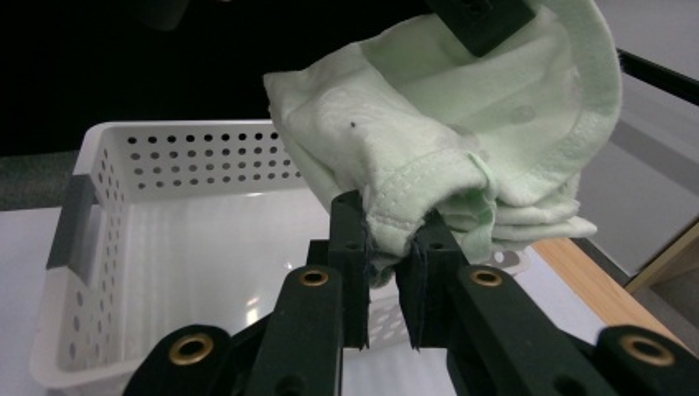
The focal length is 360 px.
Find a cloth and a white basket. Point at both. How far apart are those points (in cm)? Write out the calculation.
Cloth: pixel (426, 126), depth ≈ 11.1 cm
White basket: pixel (201, 221), depth ≈ 33.0 cm
Difference in the image plane ≈ 16.5 cm
Depth difference = 33.0 - 11.1 = 21.9 cm
Total distance = √(difference in the image plane² + depth difference²) = √(16.5² + 21.9²) = 27.4 cm
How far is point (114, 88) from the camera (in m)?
0.921
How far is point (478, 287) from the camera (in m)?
0.067
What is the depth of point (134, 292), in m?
0.267
